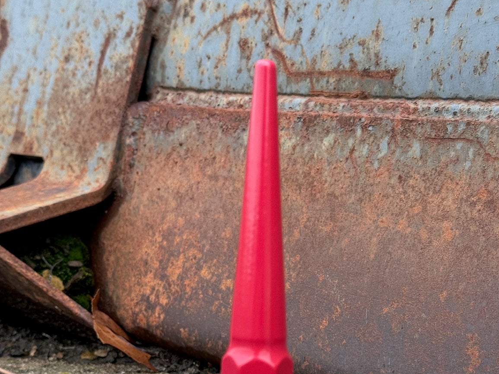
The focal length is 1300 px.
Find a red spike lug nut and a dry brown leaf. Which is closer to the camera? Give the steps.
Red spike lug nut: pixel (256, 372), depth ≈ 26.5 cm
Dry brown leaf: pixel (116, 335), depth ≈ 39.6 cm
Depths: 26.5 < 39.6
Closer to the camera: red spike lug nut
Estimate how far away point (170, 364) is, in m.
0.39
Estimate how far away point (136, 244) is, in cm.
39.2
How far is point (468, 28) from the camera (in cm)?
32.8
